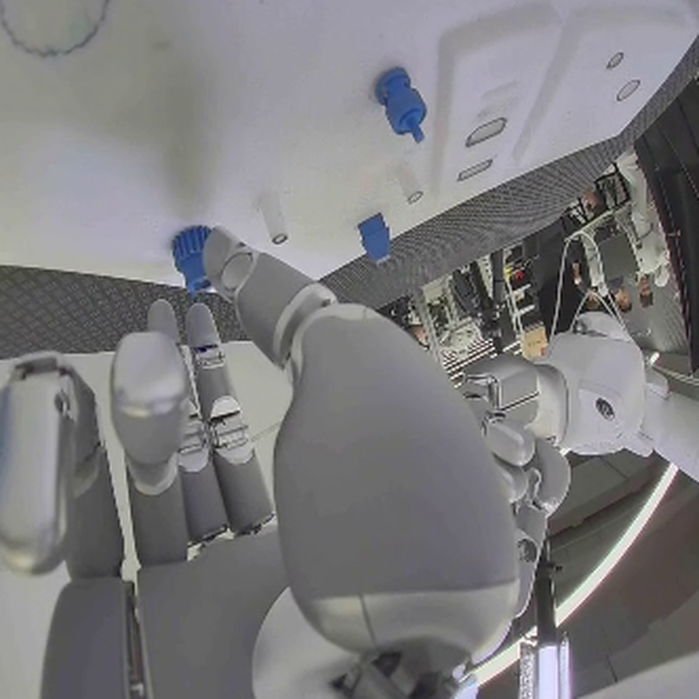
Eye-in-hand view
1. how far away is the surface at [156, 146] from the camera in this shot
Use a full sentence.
The range from the camera to the surface at [156, 146] is 6.8 centimetres.
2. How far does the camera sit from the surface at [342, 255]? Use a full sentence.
In this image, the depth of the surface at [342, 255] is roughly 24.7 centimetres.
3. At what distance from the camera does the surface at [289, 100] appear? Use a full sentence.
The depth of the surface at [289, 100] is 8.2 centimetres.
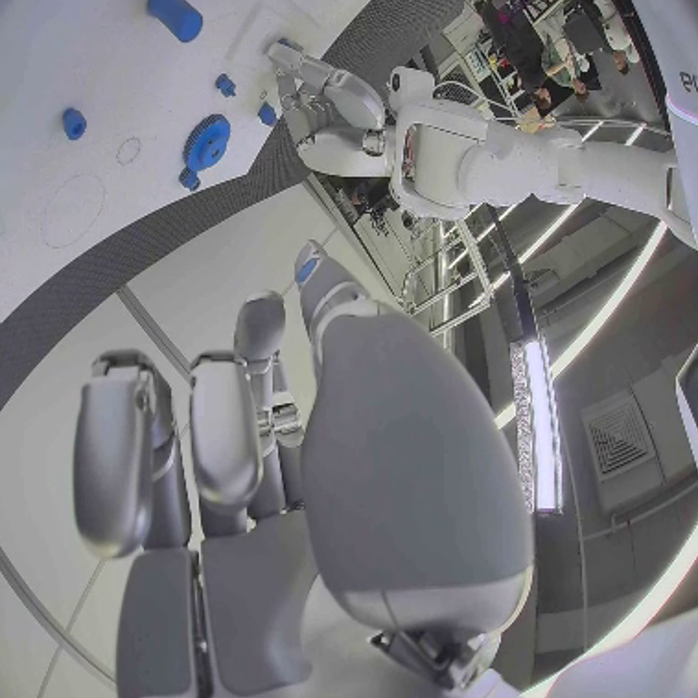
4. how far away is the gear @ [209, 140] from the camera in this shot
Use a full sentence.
The range from the camera to the gear @ [209, 140] is 21.0 centimetres.
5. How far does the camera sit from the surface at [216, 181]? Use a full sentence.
In this image, the depth of the surface at [216, 181] is roughly 32.3 centimetres.
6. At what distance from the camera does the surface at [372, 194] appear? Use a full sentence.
The depth of the surface at [372, 194] is 193.8 centimetres.
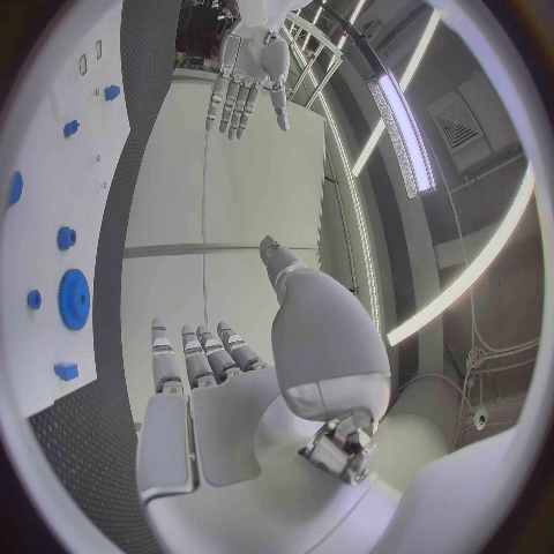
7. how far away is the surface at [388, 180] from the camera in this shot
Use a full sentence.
The range from the camera to the surface at [388, 180] is 139.2 centimetres.
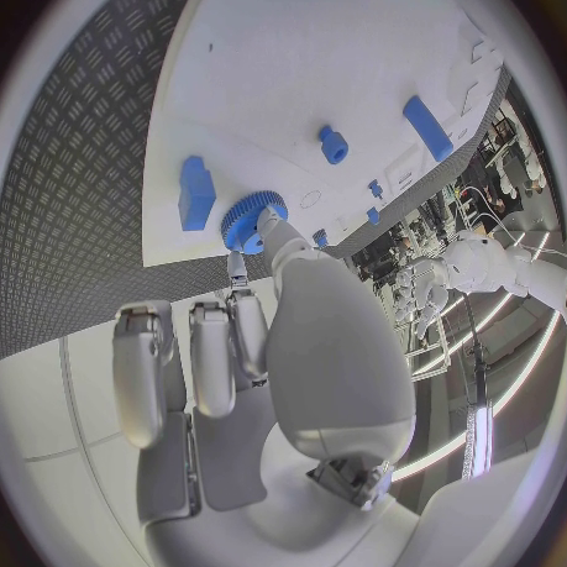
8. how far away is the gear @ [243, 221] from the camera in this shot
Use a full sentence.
The range from the camera to the gear @ [243, 221] is 12.1 centimetres.
